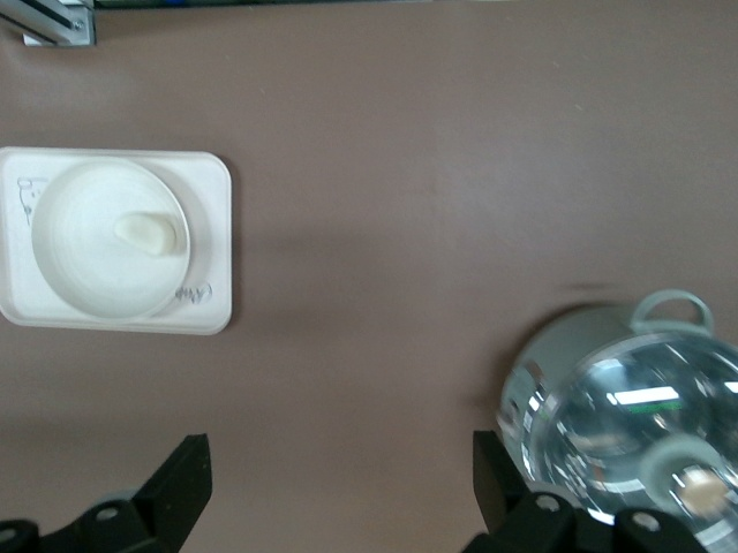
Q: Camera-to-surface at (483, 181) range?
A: 524 millimetres
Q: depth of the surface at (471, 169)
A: 523 millimetres
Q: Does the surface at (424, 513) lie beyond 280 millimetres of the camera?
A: yes
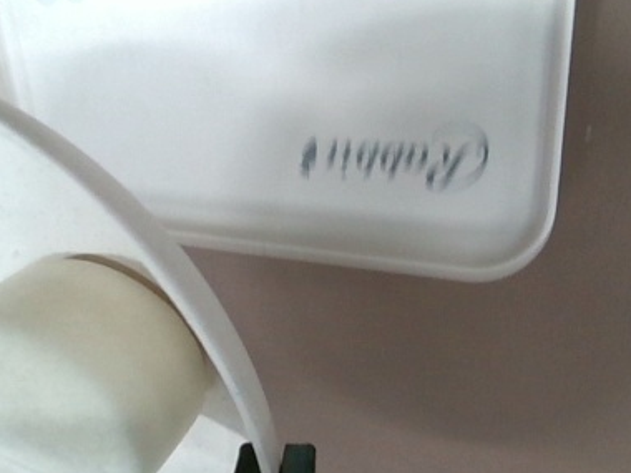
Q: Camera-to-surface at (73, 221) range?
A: 158 millimetres
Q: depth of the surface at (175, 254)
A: 140 millimetres
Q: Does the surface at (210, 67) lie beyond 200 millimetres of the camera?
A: yes
